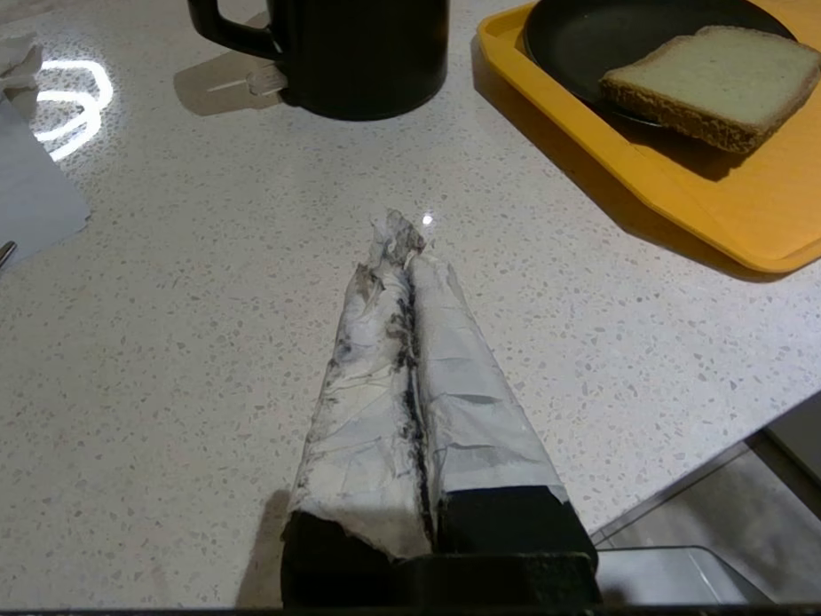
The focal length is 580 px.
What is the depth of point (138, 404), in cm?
31.8
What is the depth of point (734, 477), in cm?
107.1
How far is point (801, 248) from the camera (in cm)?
35.2
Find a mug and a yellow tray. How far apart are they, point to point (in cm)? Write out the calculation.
Mug: at (353, 37), depth ~ 39.7 cm
Yellow tray: at (779, 204), depth ~ 37.4 cm
Difference in the image plane ~ 30.0 cm
Depth difference = 39.7 - 37.4 = 2.3 cm
Total distance = sqrt(difference in the image plane**2 + depth difference**2) = sqrt(30.0**2 + 2.3**2) = 30.1 cm
